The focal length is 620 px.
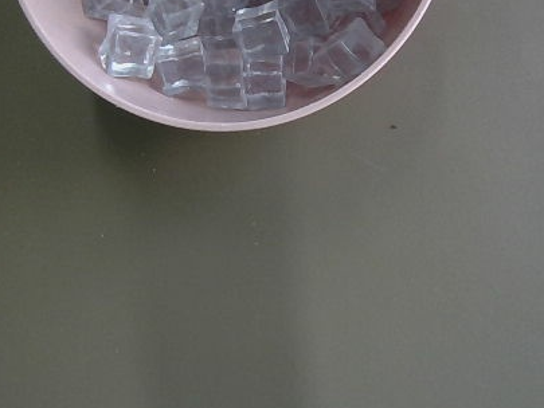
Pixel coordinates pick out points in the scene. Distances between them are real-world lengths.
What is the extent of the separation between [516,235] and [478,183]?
0.120ft

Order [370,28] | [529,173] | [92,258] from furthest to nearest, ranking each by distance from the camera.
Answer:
[92,258] → [529,173] → [370,28]

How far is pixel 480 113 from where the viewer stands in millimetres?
345

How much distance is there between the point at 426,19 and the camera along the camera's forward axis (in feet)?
1.144

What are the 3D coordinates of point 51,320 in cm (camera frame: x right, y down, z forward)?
(-13.0, 6.9, 38.6)

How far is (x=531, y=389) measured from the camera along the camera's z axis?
345mm

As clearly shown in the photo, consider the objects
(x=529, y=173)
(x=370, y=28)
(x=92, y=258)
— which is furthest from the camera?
(x=92, y=258)

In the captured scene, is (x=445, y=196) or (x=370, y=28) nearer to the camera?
(x=370, y=28)

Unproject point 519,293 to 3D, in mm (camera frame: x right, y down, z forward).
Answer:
(141, 51, 345)

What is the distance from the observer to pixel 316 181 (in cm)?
36.1

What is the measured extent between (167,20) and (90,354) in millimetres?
203

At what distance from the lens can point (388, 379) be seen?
35.8cm

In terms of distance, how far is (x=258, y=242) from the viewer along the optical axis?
0.367 m

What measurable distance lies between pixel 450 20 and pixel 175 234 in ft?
0.666

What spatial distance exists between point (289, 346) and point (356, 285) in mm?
53

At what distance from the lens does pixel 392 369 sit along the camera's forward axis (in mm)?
357

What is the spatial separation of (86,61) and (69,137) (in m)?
0.098

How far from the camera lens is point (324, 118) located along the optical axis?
14.13 inches

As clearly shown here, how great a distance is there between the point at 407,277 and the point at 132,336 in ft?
0.544

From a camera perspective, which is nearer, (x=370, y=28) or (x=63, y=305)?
(x=370, y=28)

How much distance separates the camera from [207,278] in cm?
37.2

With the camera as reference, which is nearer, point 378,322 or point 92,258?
point 378,322

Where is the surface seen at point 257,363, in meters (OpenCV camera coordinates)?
(-0.008, 0.093, 0.369)
